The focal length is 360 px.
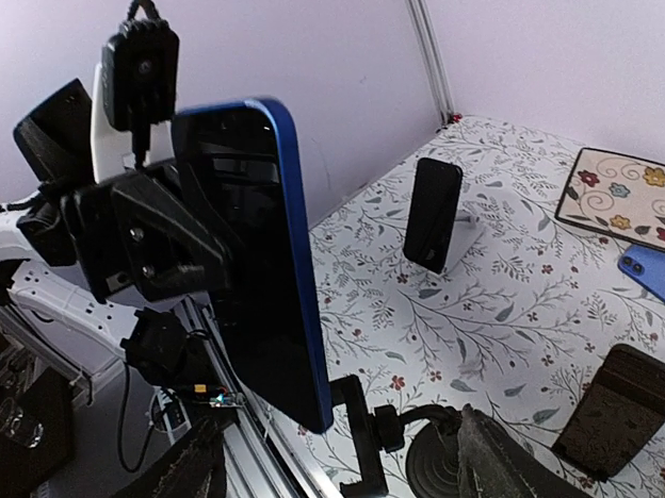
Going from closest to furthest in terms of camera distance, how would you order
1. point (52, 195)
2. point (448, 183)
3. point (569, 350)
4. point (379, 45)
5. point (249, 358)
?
point (249, 358) → point (52, 195) → point (569, 350) → point (448, 183) → point (379, 45)

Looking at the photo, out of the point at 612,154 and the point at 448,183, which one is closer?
the point at 448,183

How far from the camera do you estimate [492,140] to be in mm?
680

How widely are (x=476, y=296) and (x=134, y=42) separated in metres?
0.450

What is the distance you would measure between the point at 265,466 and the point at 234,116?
0.413 m

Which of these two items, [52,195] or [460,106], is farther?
[460,106]

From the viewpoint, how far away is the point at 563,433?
0.850 feet

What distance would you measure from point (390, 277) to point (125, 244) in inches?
16.22

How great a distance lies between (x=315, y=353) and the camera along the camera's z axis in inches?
5.15

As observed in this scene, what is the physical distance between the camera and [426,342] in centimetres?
43.0

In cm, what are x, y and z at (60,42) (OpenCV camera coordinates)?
(-41.0, -31.1, 37.6)

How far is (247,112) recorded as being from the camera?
98mm

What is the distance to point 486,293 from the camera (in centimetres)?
44.4

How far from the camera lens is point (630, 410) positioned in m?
0.192

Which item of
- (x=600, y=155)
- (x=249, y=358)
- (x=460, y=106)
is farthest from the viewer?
(x=460, y=106)

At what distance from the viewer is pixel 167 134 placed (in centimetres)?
17.9

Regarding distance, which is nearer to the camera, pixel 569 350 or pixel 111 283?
pixel 111 283

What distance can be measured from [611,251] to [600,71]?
316 millimetres

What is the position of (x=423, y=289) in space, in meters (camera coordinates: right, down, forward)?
(0.126, 0.057, 0.491)

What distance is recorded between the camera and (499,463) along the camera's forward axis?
0.068m

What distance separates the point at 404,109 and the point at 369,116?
0.102m

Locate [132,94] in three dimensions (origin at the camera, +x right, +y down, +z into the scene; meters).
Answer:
(-0.096, -0.074, 0.145)

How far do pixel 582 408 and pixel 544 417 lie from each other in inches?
3.46
